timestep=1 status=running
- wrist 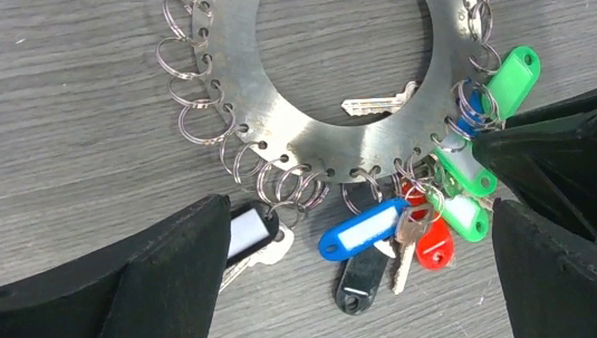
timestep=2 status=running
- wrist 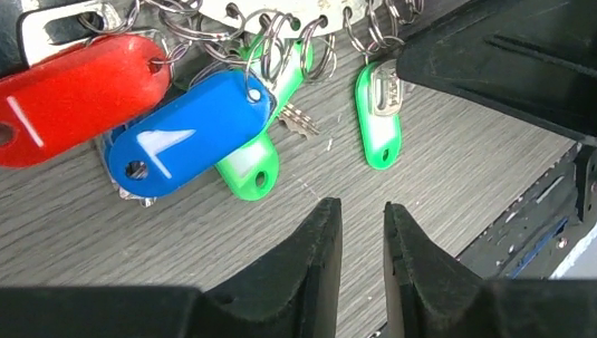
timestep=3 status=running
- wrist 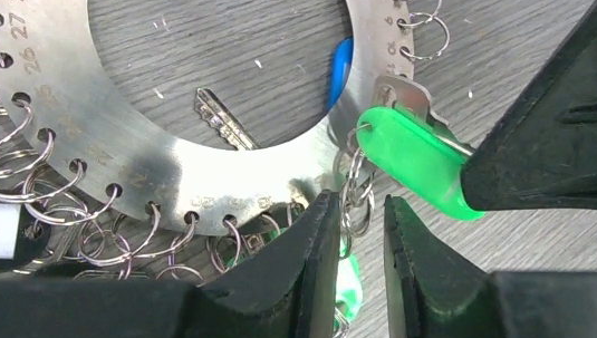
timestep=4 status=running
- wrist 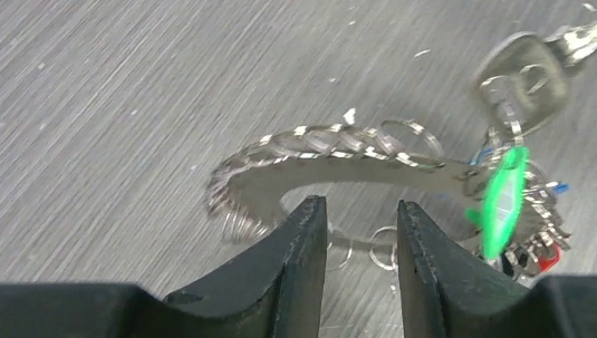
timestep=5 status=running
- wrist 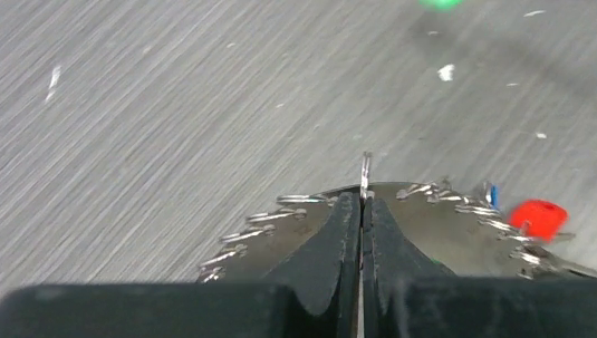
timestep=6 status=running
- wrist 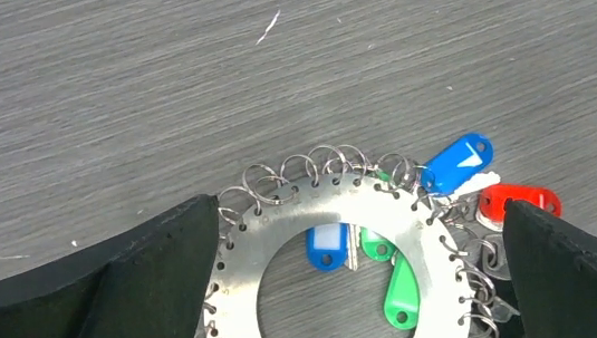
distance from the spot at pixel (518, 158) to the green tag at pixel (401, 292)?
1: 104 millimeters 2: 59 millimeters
1
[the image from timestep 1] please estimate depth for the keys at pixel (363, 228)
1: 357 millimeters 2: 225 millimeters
2
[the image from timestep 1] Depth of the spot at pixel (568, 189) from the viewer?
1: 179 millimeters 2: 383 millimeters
1
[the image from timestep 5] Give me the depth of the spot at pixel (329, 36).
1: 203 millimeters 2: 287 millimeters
2
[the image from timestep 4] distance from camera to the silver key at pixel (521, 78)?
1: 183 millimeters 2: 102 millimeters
2
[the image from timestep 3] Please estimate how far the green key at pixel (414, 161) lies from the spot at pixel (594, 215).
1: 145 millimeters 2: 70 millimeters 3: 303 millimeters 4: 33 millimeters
1
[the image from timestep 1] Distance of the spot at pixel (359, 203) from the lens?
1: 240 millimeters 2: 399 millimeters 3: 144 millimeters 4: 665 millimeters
1
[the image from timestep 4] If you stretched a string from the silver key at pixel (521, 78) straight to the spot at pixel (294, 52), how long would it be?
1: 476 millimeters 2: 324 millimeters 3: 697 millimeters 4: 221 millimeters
4
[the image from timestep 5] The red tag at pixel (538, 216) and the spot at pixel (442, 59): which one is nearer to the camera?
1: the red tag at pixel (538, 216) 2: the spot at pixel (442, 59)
1
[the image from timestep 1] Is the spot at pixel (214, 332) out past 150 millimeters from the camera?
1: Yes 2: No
1
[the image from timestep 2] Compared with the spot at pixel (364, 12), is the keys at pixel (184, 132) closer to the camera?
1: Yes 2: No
1
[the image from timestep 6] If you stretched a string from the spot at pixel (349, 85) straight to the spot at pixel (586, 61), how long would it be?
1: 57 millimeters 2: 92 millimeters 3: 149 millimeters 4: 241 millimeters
3
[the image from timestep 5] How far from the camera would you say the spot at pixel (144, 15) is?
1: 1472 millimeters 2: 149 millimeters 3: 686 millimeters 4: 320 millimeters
4
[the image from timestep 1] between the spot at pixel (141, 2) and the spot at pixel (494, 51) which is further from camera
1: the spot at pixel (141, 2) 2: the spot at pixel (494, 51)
2
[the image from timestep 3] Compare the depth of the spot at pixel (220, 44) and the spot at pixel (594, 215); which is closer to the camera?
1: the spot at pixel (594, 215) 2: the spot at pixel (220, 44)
2
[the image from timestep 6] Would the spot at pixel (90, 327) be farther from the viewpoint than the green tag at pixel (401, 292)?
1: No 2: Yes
1
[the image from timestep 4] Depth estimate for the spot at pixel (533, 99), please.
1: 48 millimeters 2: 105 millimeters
2
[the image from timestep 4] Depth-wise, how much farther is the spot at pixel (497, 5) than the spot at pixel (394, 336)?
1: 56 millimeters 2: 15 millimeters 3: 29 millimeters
1
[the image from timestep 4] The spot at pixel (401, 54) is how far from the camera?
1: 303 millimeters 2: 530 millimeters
1
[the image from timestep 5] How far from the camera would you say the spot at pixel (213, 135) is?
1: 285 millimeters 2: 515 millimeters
1
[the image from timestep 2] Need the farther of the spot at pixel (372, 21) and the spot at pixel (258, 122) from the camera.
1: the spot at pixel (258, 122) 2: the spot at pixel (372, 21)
2
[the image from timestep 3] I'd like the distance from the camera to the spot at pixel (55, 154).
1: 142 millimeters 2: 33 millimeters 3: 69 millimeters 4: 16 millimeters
1
